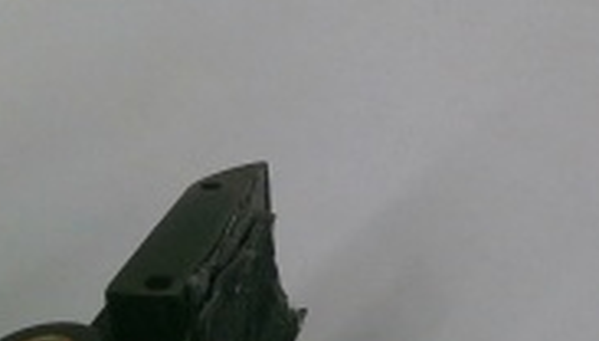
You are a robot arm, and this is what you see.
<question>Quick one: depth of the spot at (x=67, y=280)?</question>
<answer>Around 0.151m</answer>
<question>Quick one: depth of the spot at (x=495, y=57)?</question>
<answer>Around 0.188m</answer>
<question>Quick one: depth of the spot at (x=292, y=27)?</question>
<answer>Around 0.189m</answer>
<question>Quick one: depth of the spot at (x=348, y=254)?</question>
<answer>Around 0.156m</answer>
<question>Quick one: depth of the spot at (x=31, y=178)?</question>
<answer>Around 0.163m</answer>
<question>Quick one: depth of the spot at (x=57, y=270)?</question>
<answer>Around 0.152m</answer>
